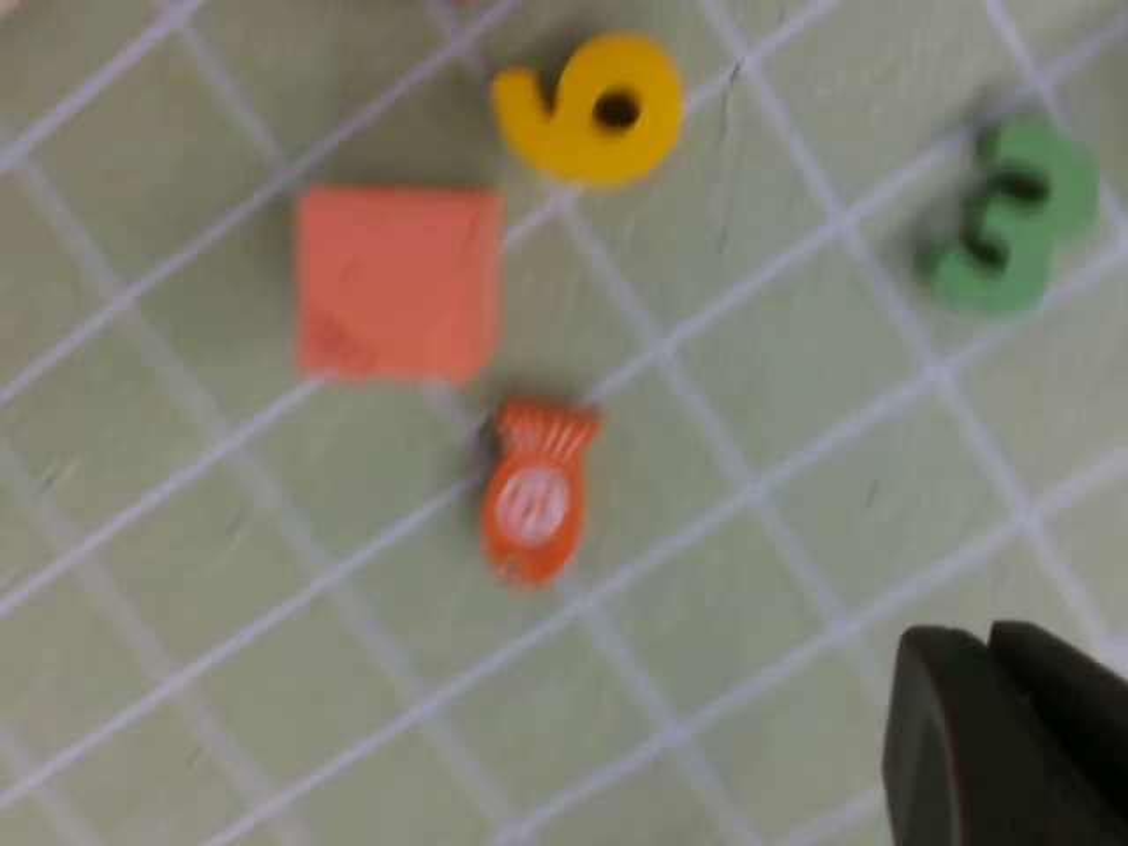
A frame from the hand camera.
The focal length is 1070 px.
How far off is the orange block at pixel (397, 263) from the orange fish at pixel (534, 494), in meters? Taking depth into account, the orange fish at pixel (534, 494) and the orange block at pixel (397, 263) are 0.062 metres apart.
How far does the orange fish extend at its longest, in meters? Taking its longest dimension, the orange fish measures about 0.042 metres.
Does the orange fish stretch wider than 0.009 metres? yes
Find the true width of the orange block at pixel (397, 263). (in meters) The orange block at pixel (397, 263) has a width of 0.042 metres.
